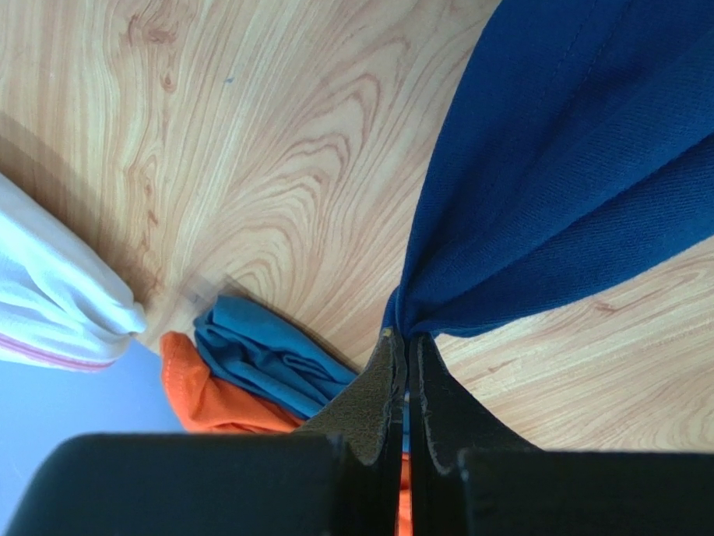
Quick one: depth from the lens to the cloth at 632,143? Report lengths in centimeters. 13.3 cm
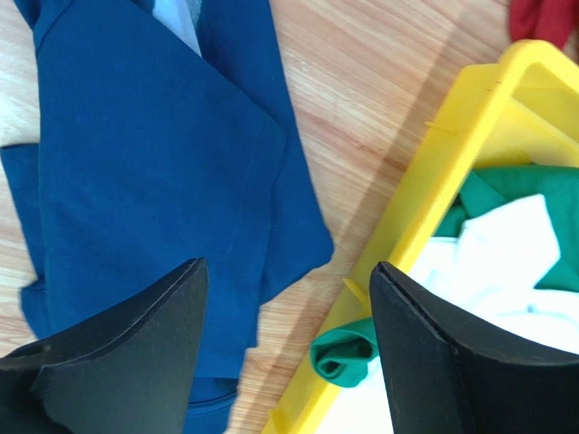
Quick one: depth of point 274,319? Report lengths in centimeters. 32.5 cm
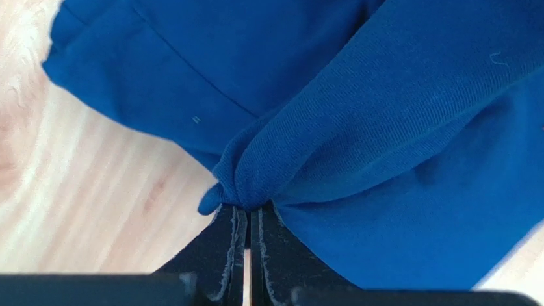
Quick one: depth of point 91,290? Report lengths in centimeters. 3.2 cm
